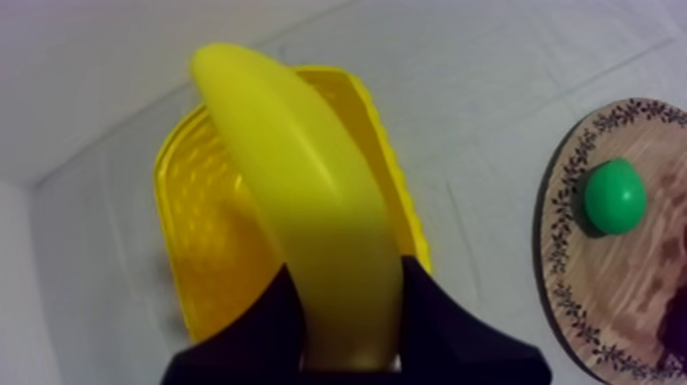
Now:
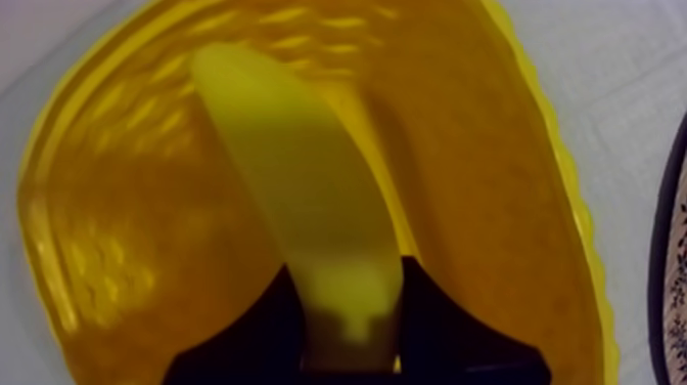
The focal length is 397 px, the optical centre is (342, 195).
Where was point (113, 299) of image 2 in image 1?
[192, 227]
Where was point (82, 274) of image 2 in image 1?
[179, 209]
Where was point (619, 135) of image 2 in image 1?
[503, 156]
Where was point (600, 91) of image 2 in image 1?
[489, 129]
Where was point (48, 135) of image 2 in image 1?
[174, 141]
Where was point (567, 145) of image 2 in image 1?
[462, 164]
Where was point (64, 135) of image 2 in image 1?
[181, 142]
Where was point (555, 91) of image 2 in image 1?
[455, 132]
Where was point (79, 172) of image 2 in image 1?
[184, 162]
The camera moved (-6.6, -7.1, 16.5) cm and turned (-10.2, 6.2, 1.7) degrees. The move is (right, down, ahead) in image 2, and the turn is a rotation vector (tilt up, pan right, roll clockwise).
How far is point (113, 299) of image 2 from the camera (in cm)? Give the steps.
In image 1: (192, 227)
Lens distortion: too large to triangulate
Depth ≈ 14.9 cm
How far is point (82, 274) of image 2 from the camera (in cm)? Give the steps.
In image 1: (179, 209)
Lens distortion: too large to triangulate
Depth ≈ 13.6 cm
